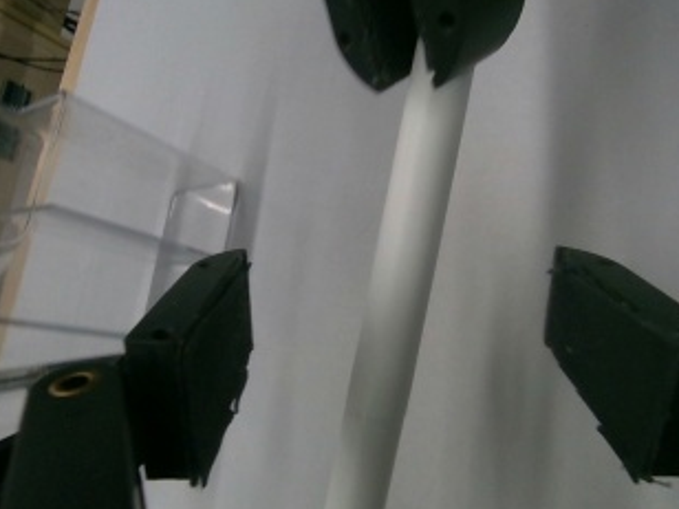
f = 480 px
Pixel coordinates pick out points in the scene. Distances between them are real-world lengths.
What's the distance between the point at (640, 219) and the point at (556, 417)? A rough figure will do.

0.06 meters

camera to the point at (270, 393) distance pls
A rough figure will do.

0.19 meters

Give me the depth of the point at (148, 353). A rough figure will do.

0.07 meters

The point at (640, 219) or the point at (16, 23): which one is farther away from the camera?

the point at (16, 23)

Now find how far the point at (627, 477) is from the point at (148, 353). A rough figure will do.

0.12 meters

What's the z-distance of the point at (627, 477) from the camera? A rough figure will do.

0.12 meters

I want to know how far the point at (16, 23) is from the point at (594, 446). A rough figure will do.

1.71 meters

